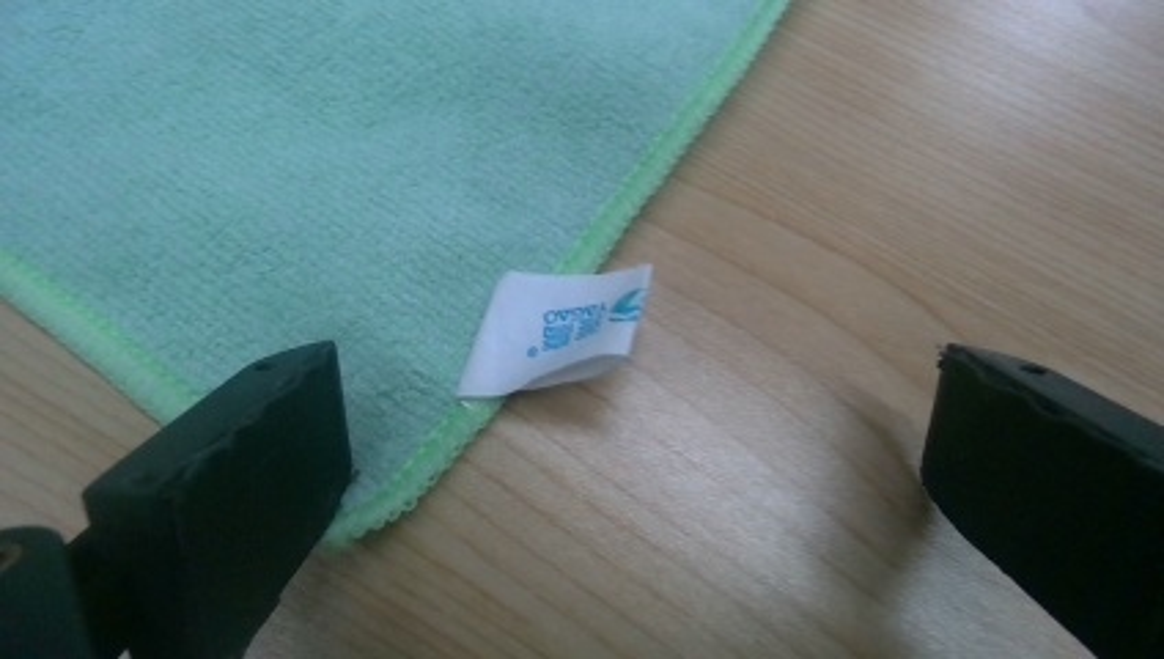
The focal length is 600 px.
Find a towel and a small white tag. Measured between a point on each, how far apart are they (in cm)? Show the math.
Towel: at (292, 166), depth ≈ 12.1 cm
Small white tag: at (555, 336), depth ≈ 10.3 cm
Gap across the image ≈ 6.4 cm
Depth gap = 12.1 − 10.3 = 1.8 cm
Total distance = √(gap across the image² + depth gap²) = √(6.4² + 1.8²) = 6.6 cm
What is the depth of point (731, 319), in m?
0.110
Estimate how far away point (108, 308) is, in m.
0.108
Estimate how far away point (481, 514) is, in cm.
9.6
